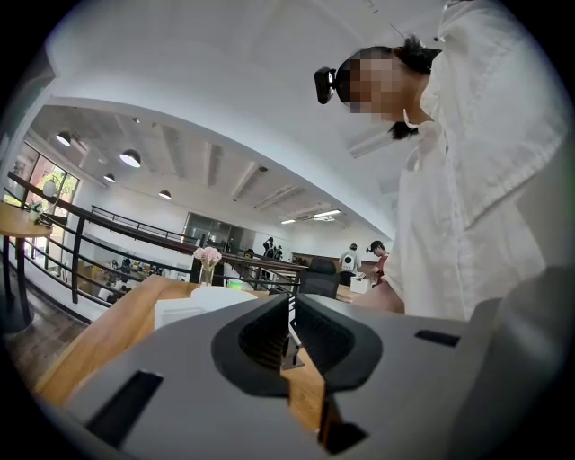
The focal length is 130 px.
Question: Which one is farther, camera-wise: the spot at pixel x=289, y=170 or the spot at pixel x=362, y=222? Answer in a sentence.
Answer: The spot at pixel x=362, y=222 is deeper.

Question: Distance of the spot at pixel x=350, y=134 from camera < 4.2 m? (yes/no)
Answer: Yes.

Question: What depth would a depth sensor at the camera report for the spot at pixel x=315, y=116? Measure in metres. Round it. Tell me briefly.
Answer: 2.0 m, roughly.

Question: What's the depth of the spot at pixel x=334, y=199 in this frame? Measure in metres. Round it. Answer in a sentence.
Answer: It's roughly 2.2 m from the lens.

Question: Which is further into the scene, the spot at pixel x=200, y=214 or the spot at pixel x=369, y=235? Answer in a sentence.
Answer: The spot at pixel x=200, y=214 is more distant.

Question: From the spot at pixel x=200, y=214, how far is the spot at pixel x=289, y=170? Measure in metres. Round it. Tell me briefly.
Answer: Approximately 5.6 m.

